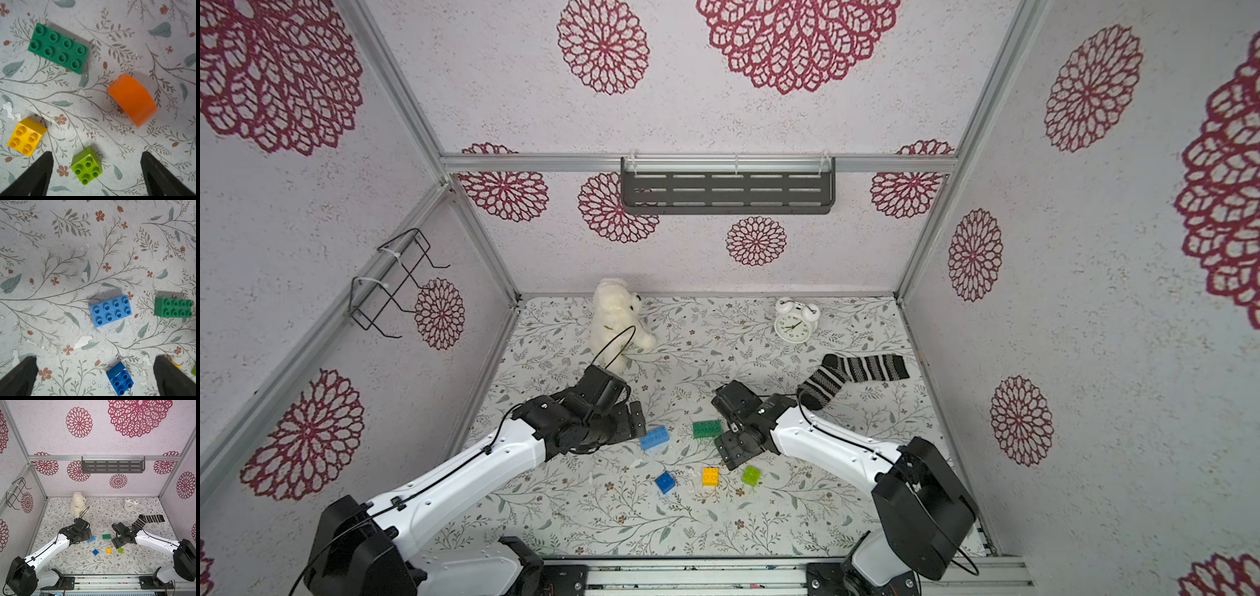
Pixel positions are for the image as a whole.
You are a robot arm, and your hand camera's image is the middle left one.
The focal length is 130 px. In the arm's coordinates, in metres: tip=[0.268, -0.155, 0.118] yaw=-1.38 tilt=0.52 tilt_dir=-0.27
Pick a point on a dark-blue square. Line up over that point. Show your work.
Dark-blue square: at (120, 379)
Going straight down, the gripper lands at: (81, 323)
Error right in the image: about 0.059 m
Error up in the image: about -0.085 m
Image right, in the arm's axes = (cos(yaw), sin(yaw)) = (cos(-1.38), sin(-1.38)) = (0.190, -0.982)
Image up, in the arm's axes = (-sin(yaw), cos(yaw)) = (0.982, 0.190)
Move = error right * image right + error up * image up = 0.059 * (0.190, -0.982) + (-0.085) * (0.982, 0.190) = (-0.072, -0.074) m
Goal = tip + move = (0.268, -0.155) + (-0.072, -0.074) = (0.196, -0.229) m
Length of the move = sqrt((-0.072)^2 + (-0.074)^2) = 0.103 m
Lined up before moving (within 0.02 m)? 0.103 >= 0.02, so no
